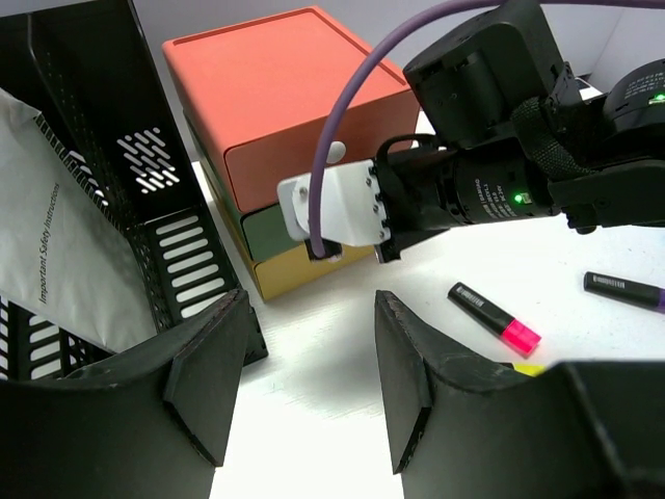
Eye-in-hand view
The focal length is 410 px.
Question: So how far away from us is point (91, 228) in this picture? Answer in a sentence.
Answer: From the viewpoint of this photo, point (91, 228) is 41.3 cm away.

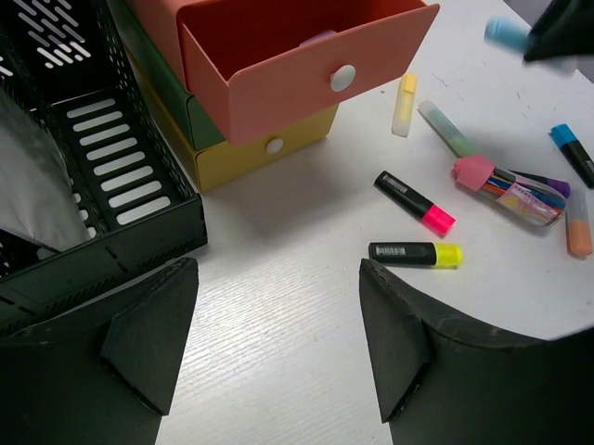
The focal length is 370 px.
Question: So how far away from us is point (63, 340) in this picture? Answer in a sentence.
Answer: From the viewpoint of this photo, point (63, 340) is 6.6 cm away.

